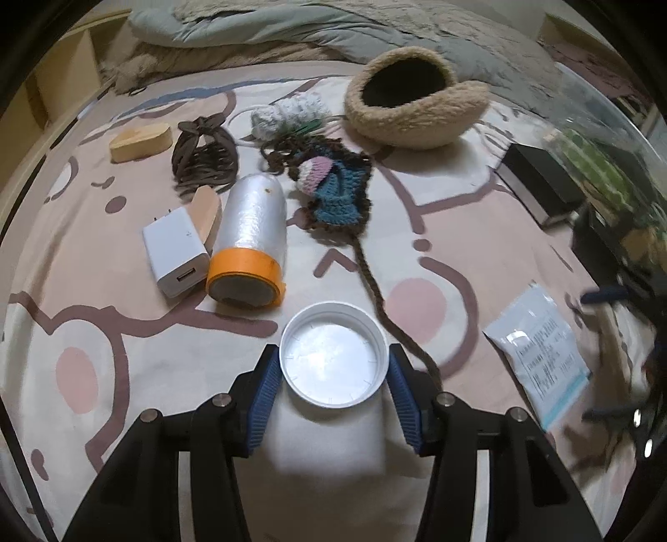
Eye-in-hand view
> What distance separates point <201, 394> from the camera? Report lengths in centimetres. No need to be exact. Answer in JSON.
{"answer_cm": 12}
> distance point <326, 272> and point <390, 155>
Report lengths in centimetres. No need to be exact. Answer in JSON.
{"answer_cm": 15}
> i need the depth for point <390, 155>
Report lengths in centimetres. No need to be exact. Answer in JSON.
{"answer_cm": 23}
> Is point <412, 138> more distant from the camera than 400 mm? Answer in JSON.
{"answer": false}
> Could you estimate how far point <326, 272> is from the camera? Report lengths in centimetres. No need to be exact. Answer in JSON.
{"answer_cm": 16}
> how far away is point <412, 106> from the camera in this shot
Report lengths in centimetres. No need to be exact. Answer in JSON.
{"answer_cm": 17}
